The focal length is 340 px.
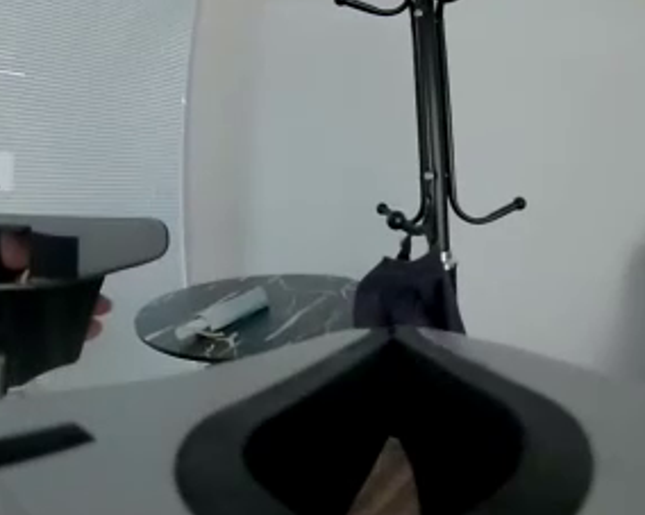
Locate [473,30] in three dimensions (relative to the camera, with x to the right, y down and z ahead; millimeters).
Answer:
(495, -743, 893)

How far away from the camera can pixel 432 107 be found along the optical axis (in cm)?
42.6

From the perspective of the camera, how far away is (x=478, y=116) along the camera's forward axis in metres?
0.955

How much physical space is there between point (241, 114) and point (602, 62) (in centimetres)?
181.4

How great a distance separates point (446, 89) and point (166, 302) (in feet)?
3.728

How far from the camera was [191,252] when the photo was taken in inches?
77.36

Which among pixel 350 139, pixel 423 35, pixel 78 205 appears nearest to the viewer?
pixel 423 35

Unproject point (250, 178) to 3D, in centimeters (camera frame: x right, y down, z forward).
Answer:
(-40.5, -42.7, 188.2)

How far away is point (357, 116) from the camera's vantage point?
1326 mm

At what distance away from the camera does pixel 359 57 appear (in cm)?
127.0

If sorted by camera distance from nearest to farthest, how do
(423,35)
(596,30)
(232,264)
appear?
(423,35) < (596,30) < (232,264)

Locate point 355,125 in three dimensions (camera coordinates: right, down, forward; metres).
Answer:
(0.128, -0.540, 1.340)

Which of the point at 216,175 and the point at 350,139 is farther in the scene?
the point at 216,175

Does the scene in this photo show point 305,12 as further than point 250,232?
No

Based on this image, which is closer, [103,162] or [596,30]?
[596,30]

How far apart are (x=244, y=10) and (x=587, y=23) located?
2029 mm

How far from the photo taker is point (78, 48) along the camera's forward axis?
1410 mm

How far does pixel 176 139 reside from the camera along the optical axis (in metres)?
1.810

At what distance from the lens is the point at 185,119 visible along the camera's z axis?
181.5 centimetres

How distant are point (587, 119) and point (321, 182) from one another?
1094 millimetres

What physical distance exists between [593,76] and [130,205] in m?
2.083

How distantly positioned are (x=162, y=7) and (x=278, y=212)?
138.9 centimetres

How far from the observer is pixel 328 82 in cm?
141.7
